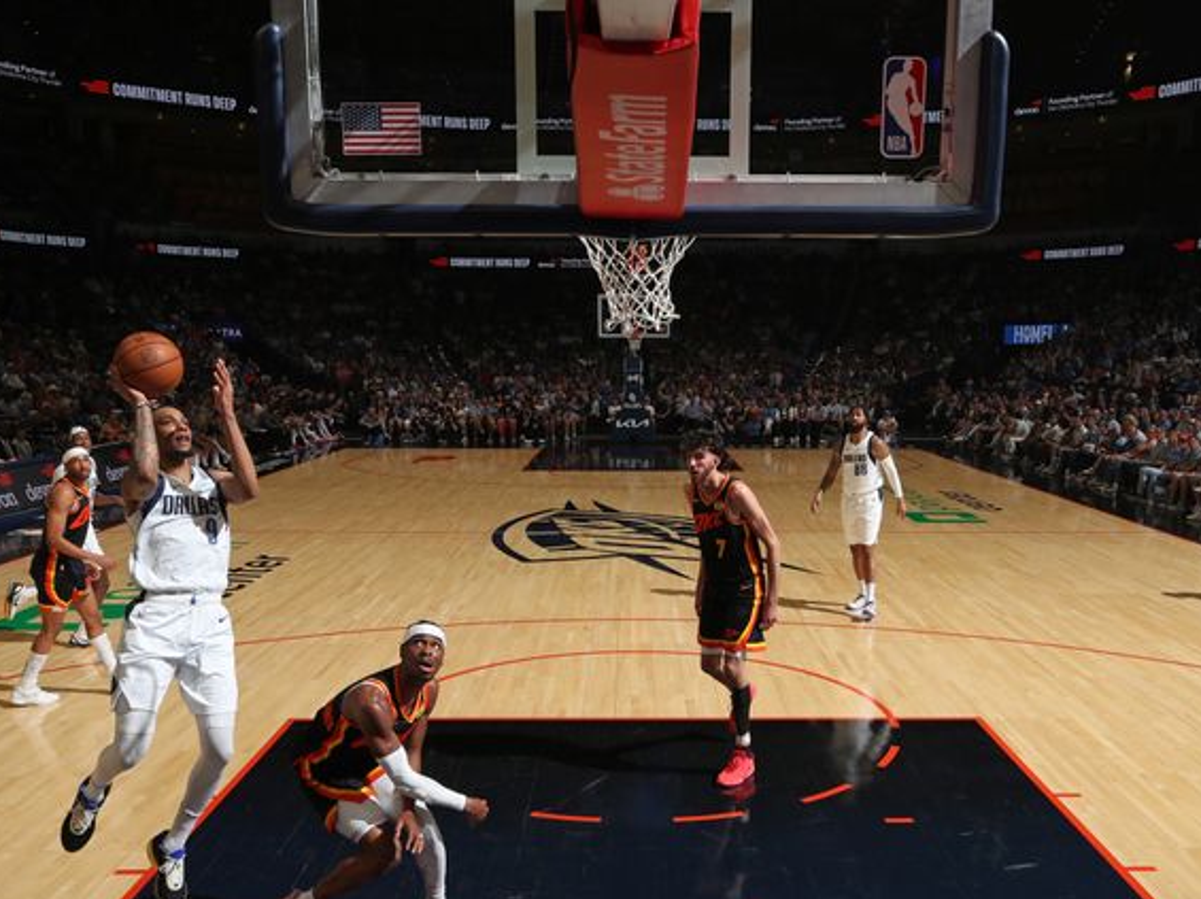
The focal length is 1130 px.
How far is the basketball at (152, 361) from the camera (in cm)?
400.8
